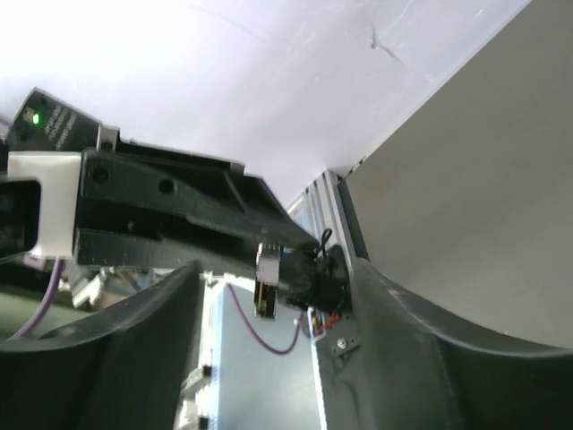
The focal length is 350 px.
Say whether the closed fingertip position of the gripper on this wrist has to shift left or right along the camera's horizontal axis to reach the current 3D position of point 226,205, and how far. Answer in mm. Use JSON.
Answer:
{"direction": "left", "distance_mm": 27}

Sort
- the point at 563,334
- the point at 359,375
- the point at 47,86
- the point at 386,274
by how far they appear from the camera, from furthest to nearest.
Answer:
the point at 47,86, the point at 386,274, the point at 359,375, the point at 563,334

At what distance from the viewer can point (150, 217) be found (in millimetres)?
189

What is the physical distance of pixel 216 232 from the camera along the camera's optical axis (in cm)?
19.0

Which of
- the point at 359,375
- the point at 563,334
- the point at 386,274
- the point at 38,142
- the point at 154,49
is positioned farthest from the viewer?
the point at 154,49

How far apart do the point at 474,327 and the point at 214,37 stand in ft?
2.082

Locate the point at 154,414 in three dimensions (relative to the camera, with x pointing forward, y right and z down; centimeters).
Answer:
(9.0, -3.4, 5.1)

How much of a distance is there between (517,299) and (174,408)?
0.400m

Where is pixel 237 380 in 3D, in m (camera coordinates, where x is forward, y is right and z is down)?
(0.797, -0.111, 0.370)

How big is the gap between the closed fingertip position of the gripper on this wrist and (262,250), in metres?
0.026

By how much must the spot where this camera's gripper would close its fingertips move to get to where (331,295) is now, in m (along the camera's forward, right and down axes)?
(0.417, 0.077, 0.104)

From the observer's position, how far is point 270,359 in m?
0.720

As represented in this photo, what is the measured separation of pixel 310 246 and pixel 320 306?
42.2cm

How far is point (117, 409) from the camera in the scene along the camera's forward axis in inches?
2.77

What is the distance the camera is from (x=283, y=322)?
0.726 meters

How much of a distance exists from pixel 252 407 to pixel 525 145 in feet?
2.169

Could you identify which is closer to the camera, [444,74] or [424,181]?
[424,181]

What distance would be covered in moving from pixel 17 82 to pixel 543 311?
2.892 ft

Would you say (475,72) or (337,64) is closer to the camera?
(475,72)

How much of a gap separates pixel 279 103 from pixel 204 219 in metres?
0.564

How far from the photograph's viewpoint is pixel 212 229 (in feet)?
0.627

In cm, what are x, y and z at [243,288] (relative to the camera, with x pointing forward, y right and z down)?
(91.8, -11.1, 18.6)

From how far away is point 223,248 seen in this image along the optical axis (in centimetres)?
18.3

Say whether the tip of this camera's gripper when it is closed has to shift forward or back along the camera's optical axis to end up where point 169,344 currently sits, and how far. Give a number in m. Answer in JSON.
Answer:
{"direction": "back", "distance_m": 0.048}

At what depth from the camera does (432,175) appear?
0.545 metres

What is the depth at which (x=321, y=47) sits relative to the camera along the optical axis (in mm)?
616

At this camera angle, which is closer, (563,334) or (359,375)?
(563,334)
